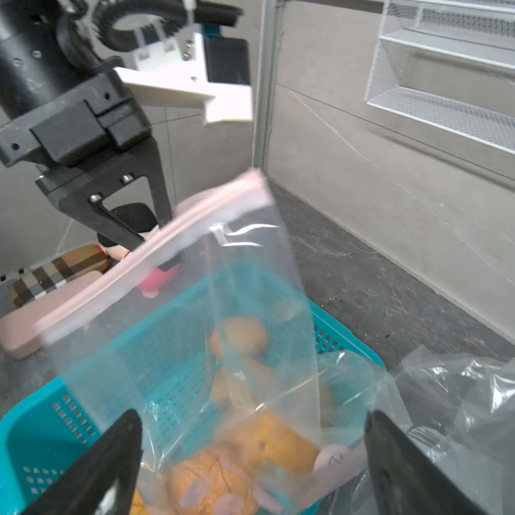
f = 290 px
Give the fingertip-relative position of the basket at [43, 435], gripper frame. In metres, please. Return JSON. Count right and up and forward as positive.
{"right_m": -0.226, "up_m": -0.201, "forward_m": 0.128}

